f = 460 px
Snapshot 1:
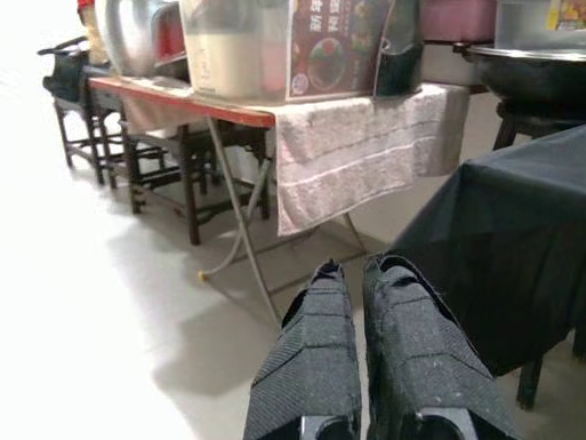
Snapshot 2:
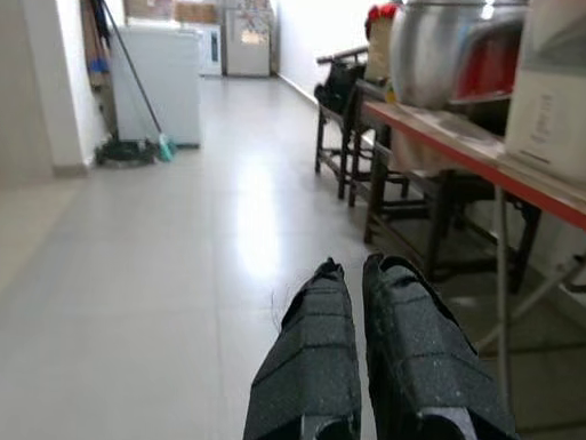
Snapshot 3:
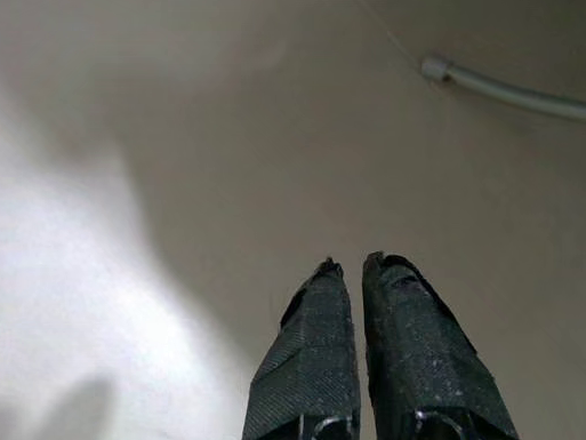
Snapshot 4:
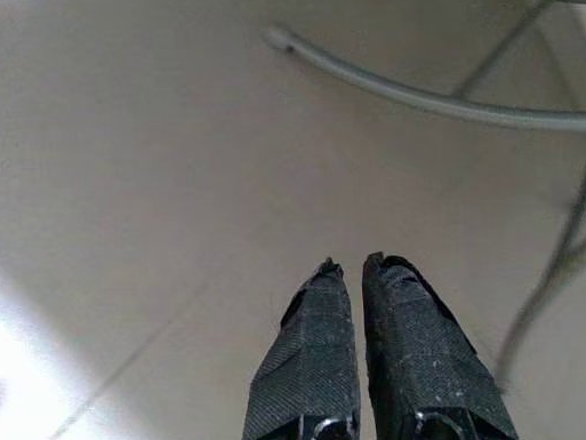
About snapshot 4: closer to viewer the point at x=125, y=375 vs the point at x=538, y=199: The point at x=125, y=375.
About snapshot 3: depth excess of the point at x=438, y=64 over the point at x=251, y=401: 484 millimetres.
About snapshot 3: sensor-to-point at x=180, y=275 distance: 388 millimetres.
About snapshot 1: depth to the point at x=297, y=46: 830 millimetres.
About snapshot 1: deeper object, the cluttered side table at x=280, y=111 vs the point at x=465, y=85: The point at x=465, y=85.
